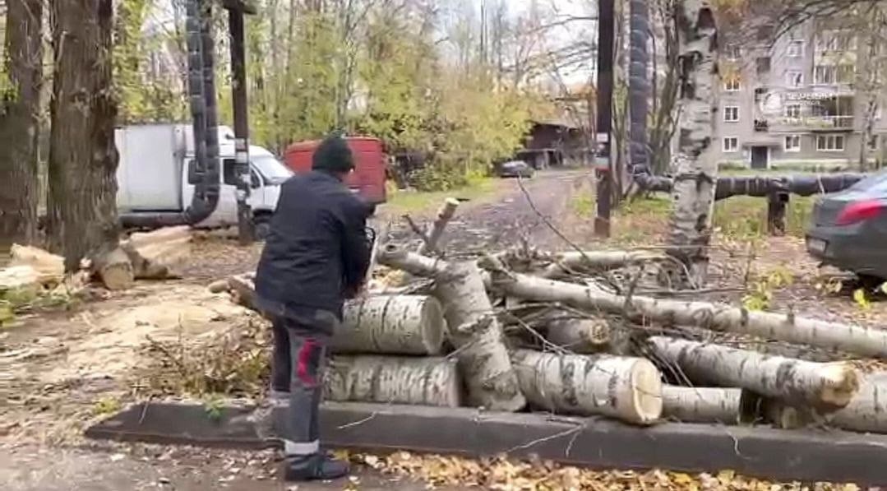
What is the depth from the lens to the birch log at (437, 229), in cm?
641.8
